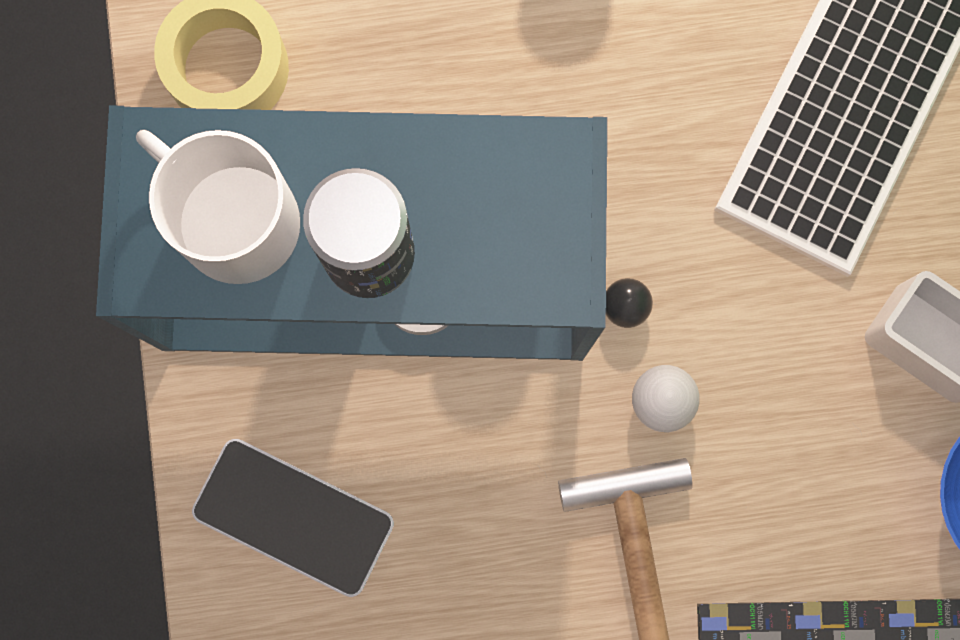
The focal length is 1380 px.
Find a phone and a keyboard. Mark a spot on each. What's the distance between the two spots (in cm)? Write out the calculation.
Phone: at (293, 517), depth ≈ 117.0 cm
Keyboard: at (842, 124), depth ≈ 121.4 cm
Difference in the image plane ≈ 58.5 cm
Depth difference = 121.4 − 117.0 = 4.4 cm
Distance = √(difference in the image plane² + depth difference²) = √(58.5² + 4.4²) = 58.7 cm
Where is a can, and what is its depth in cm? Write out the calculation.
Pixel: (360, 232)
Edge pixels: (316, 255), (405, 211)
Span in the image = √((405 − 316)² + (255 − 211)²) = 99 px
True span ≈ 6.3 cm
Depth = focal length × true span ÷ span in the image = 1380 × 6.3 ÷ 99 = 87.8 cm
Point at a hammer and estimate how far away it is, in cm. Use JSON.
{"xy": [633, 527], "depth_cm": 115.3}
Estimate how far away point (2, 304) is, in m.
2.004
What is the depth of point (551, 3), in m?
1.244
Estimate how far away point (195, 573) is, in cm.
117.1
